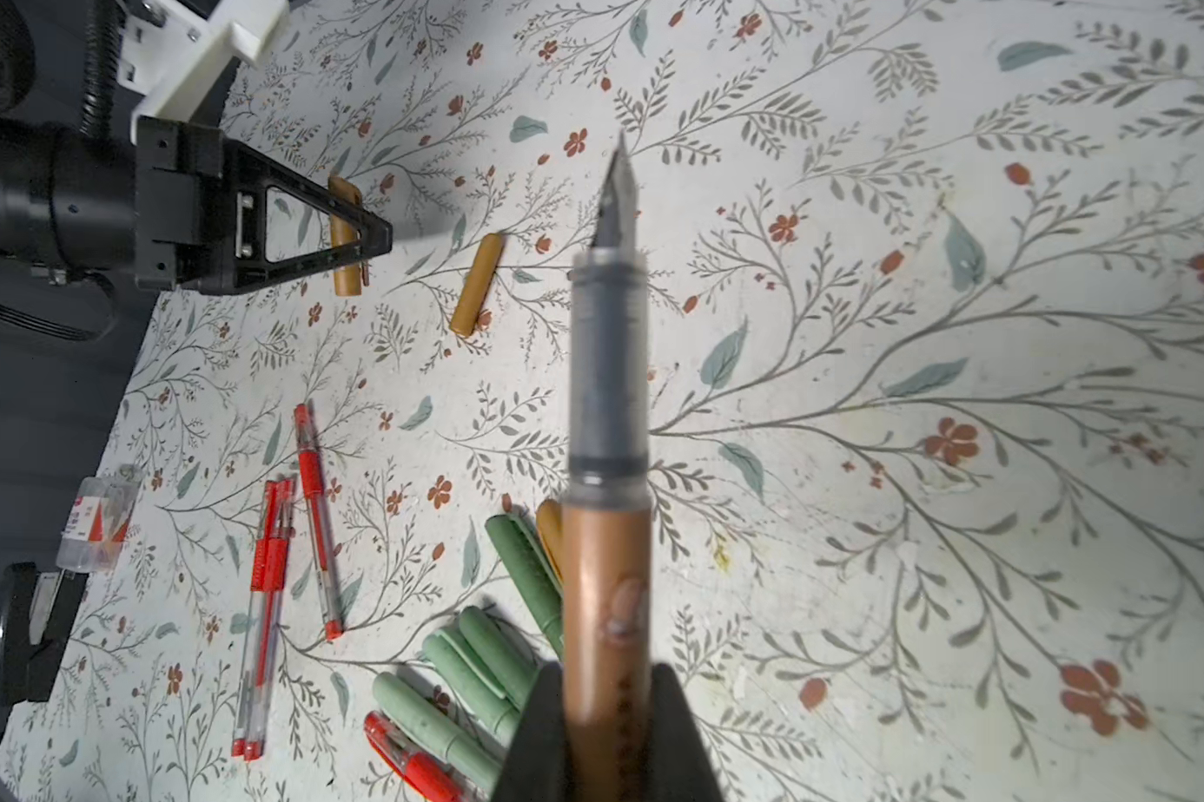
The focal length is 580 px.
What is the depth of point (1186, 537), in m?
0.165
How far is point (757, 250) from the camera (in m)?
0.261
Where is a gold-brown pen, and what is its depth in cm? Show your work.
Position in the image: (608, 495)
Endpoints: (563, 519), (651, 519)
Size in the image = 651 - 563 = 88 px
Physical size ~ 1.2 cm
Distance from the camera = focal length * physical size / size in the image = 580 * 1.2 / 88 = 7.9 cm
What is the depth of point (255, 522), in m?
0.399
